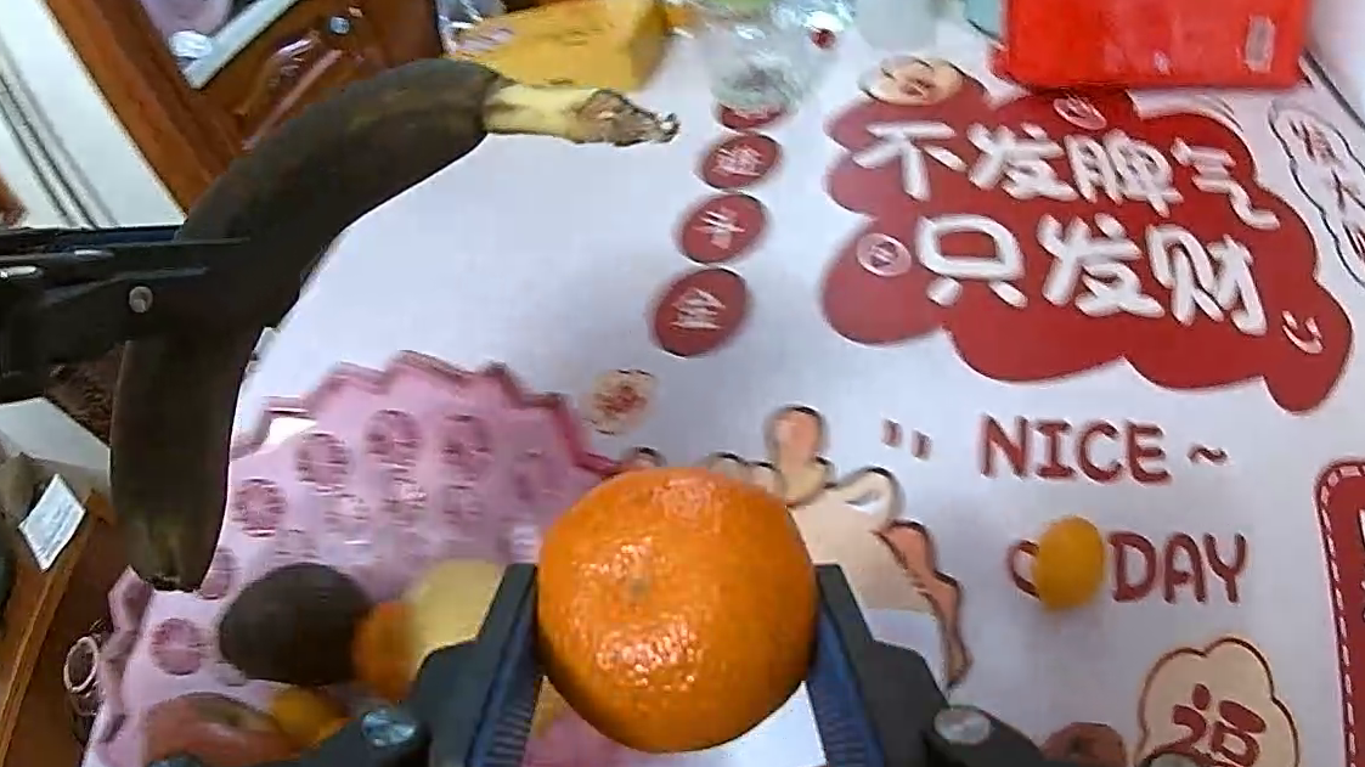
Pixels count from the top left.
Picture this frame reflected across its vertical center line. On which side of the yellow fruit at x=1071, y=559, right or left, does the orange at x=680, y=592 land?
right

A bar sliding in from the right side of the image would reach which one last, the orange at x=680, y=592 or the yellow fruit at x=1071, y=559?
the orange

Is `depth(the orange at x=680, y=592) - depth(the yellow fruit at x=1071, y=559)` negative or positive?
negative

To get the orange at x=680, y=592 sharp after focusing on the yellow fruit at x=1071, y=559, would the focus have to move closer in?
yes

